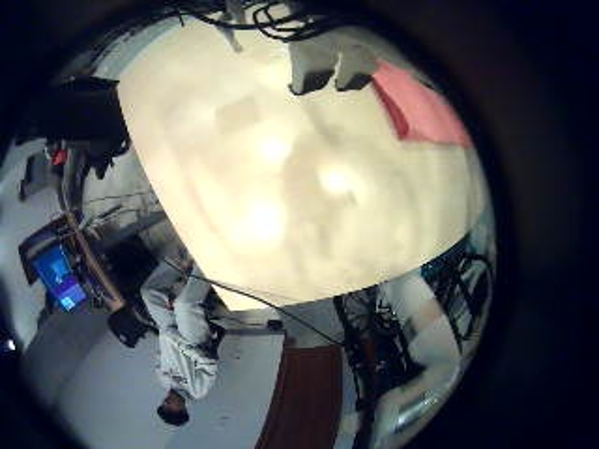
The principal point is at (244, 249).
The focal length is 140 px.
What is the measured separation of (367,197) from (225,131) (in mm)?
228

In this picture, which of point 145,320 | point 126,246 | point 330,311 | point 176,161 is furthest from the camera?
point 126,246

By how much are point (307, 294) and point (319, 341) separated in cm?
138.2

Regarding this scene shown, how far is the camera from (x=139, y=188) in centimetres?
121.0

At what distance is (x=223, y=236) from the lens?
25.6 cm

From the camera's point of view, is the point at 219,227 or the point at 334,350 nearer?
the point at 219,227

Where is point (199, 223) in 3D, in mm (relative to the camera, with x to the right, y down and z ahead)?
(-87, -49, 258)

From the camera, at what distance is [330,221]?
0.187 metres

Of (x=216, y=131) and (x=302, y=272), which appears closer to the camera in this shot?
(x=216, y=131)

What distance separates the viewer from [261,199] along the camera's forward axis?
204 mm

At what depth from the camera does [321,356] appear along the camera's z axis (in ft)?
3.469

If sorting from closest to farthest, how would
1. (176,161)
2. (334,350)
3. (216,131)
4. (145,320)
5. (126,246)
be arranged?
(216,131) < (176,161) < (334,350) < (145,320) < (126,246)

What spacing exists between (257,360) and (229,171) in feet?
5.763

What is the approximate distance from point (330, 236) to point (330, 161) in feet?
0.361

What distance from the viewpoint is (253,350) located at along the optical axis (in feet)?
4.715

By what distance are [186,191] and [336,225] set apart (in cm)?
25.9

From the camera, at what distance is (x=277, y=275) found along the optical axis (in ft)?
0.856

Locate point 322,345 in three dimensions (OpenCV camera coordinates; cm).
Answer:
(81.6, 100.6, 115.5)

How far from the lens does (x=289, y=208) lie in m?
0.198

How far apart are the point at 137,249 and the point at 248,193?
1.923 m

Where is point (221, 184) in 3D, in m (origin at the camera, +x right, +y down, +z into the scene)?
(-0.036, -0.104, 0.210)

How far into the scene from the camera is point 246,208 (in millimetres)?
218

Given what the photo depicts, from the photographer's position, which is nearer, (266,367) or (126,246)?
(266,367)
